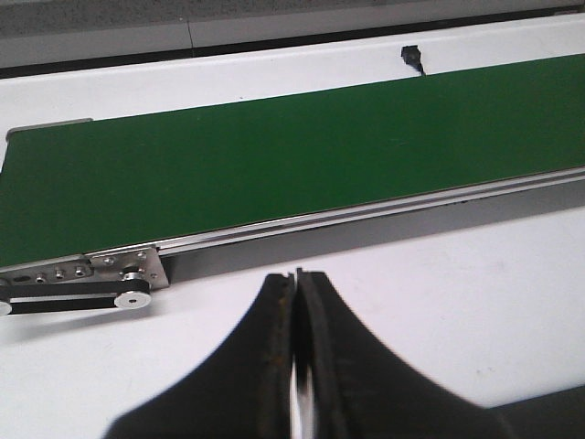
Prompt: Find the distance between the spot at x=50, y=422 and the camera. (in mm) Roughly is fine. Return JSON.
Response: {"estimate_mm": 335}

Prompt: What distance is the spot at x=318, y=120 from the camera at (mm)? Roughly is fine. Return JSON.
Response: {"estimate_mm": 439}

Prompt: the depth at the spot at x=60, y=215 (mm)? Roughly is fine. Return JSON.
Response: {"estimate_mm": 367}

